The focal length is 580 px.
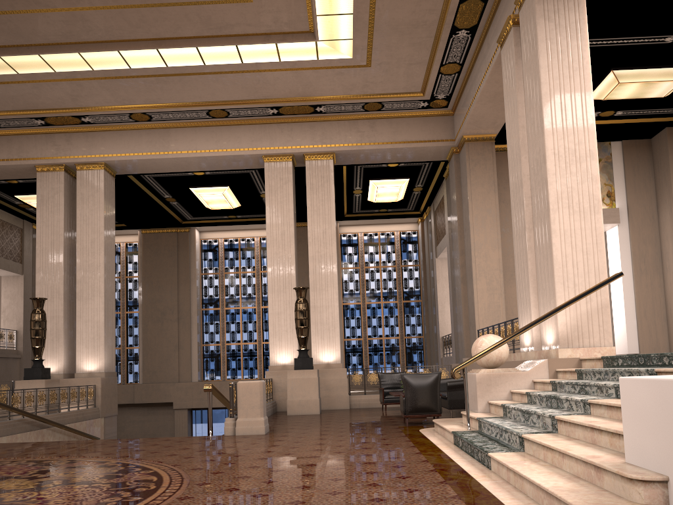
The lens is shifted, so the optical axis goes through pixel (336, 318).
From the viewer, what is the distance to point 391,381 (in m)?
13.0

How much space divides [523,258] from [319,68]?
251 inches

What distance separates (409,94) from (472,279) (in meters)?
4.57

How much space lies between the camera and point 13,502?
4.48 metres

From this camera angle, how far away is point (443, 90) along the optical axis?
43.6 feet

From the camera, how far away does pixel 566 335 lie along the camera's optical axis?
25.0 ft

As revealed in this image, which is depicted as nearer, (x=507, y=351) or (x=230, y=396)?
(x=507, y=351)

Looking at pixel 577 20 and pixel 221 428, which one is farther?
pixel 221 428

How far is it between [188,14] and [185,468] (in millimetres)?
8526

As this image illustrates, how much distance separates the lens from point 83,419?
13.0 metres

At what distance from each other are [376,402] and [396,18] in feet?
26.8

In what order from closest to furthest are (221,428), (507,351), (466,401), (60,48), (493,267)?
(466,401) < (507,351) < (60,48) < (493,267) < (221,428)

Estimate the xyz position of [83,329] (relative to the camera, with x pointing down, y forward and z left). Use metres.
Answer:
(0.27, 14.28, 6.23)

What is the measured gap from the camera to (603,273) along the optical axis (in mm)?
7671

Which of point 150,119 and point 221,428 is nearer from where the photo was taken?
point 150,119

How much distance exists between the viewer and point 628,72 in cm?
1117

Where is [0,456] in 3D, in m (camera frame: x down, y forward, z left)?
(1.72, 7.24, 4.20)

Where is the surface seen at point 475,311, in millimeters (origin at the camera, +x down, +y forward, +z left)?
(-177, 13399, -3217)

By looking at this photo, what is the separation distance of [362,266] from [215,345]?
6.21 metres

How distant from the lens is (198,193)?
56.9 ft

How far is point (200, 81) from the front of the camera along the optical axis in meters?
12.7

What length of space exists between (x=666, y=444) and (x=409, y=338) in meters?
18.4

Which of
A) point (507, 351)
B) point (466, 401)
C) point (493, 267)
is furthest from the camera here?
point (493, 267)
